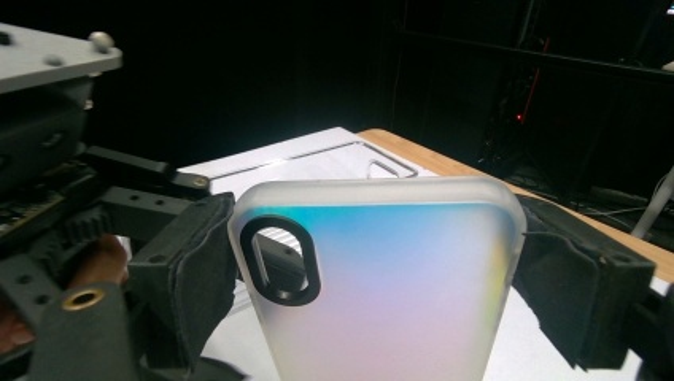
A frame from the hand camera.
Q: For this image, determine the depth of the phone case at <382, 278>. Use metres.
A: The camera is separated from the phone case at <382, 278> by 0.083 metres.
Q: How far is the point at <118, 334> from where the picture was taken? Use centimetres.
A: From the viewpoint of this photo, the point at <118, 334> is 5.1 centimetres away.
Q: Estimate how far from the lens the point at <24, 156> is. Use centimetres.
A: The point at <24, 156> sits 12.5 centimetres from the camera.
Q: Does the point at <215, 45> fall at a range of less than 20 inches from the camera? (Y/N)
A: N
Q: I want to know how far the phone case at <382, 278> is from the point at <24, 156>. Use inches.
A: Going straight from the phone case at <382, 278> to the point at <24, 156> covers 5.3 inches.
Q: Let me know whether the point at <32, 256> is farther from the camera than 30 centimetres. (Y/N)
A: N
